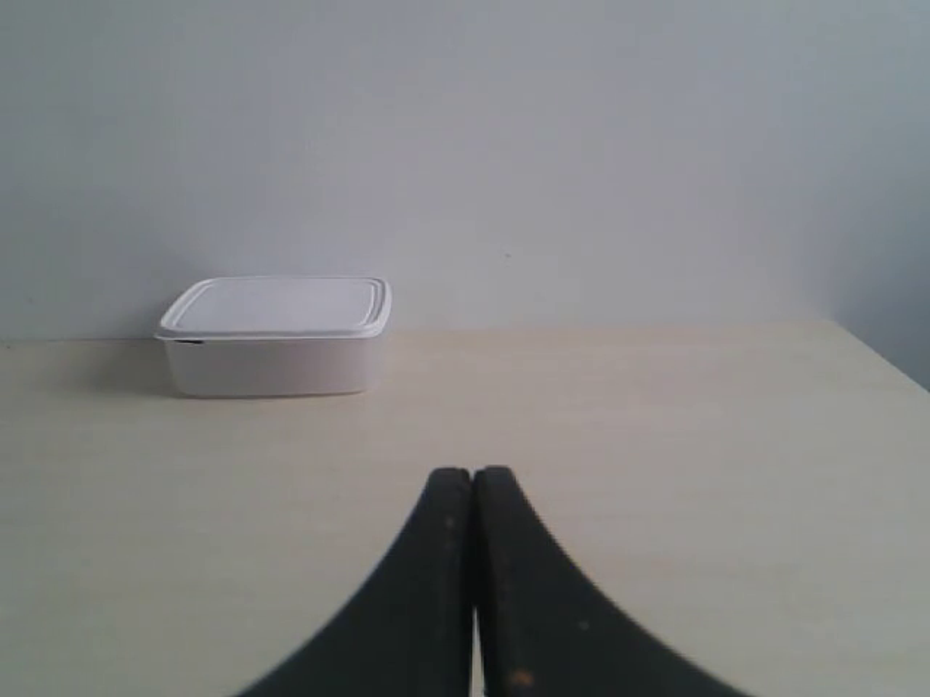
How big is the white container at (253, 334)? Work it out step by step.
Physical span ≈ 17.9 cm
Edge pixels: (156, 336), (382, 336)
Apparent span = 382 - 156 = 226 px
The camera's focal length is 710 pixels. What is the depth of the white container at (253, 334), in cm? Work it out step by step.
Depth = focal length * physical span / apparent span = 710 * 17.9 / 226 = 56.2 cm
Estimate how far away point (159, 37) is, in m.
0.577
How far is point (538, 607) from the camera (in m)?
0.076
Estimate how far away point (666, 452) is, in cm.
53.2
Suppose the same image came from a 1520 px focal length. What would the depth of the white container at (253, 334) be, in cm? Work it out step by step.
Depth = focal length * physical span / apparent span = 1520 * 17.9 / 226 = 120.4 cm
